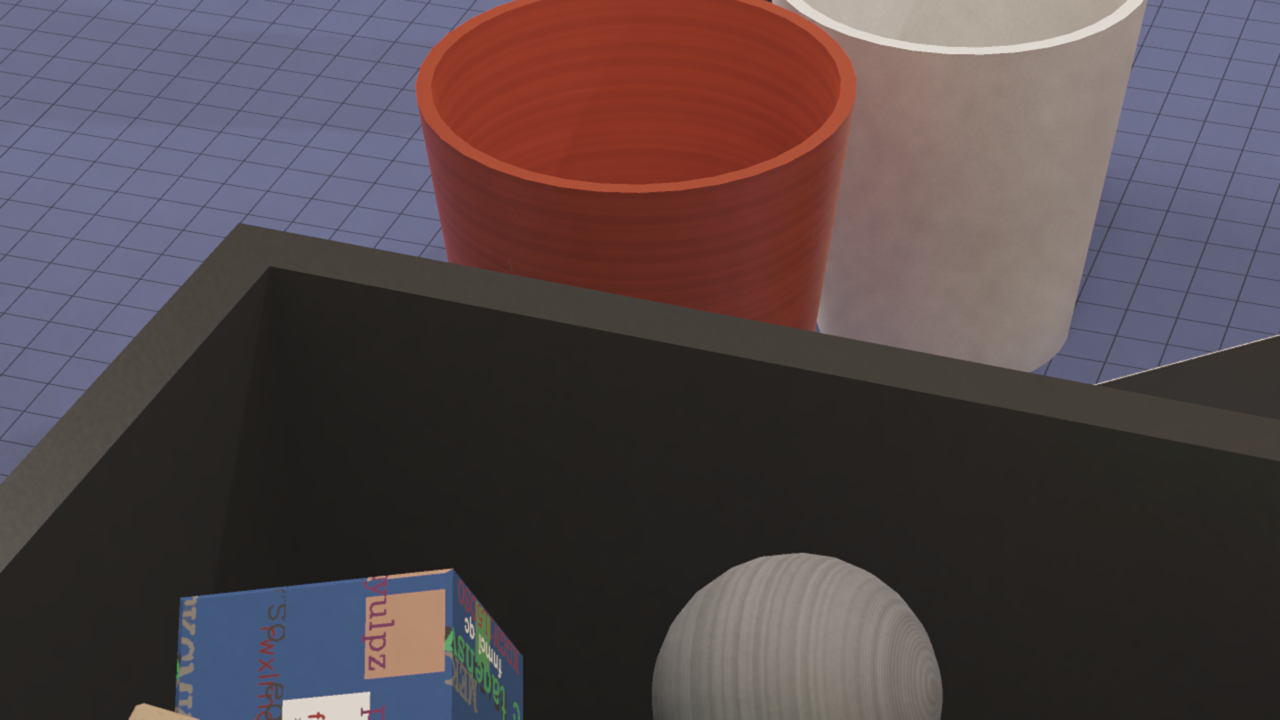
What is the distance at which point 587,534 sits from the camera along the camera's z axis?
0.576 metres

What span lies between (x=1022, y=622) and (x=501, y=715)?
11.6 centimetres

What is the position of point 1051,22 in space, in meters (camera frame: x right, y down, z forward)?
(0.092, -0.076, 0.764)

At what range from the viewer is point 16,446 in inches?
29.04

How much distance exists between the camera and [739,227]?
0.636 meters

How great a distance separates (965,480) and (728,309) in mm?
115

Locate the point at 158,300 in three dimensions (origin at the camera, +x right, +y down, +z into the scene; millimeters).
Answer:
(-111, -14, 787)

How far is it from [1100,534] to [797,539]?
0.052 m

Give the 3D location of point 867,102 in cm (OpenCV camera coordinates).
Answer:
(4.7, -5.4, 71.0)

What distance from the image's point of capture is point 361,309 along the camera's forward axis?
0.567 metres

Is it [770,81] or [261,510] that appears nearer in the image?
[261,510]

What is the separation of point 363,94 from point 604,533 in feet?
1.041

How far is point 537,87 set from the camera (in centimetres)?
69.6

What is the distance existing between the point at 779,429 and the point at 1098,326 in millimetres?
240

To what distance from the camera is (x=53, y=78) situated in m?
0.878

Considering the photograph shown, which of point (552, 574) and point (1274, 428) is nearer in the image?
point (1274, 428)

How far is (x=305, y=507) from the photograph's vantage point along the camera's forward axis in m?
0.595

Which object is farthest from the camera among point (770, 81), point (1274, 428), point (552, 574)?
point (770, 81)

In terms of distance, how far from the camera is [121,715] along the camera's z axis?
54.7cm

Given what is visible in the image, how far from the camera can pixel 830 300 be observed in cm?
75.7

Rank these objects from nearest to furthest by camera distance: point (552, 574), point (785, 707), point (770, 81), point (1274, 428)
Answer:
point (785, 707) < point (1274, 428) < point (552, 574) < point (770, 81)

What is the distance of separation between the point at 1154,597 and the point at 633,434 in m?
0.089
